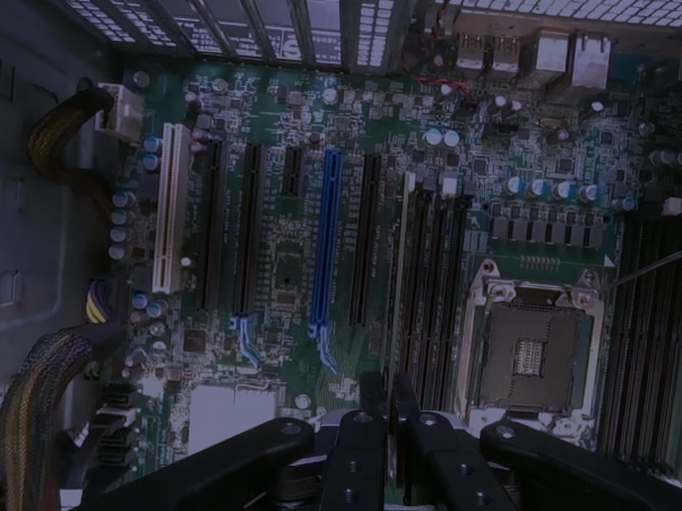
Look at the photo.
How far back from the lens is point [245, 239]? about 0.227 m
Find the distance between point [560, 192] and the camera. about 0.229 m
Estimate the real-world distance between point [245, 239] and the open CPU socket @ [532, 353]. about 0.165 m
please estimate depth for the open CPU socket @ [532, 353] about 0.239 m
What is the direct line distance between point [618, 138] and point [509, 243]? about 0.081 m
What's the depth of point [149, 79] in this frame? about 0.233 m
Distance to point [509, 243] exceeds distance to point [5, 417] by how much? about 0.081 m
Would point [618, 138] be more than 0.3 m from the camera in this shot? no
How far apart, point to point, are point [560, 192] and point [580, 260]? about 0.040 m
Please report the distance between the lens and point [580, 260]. about 0.237 m
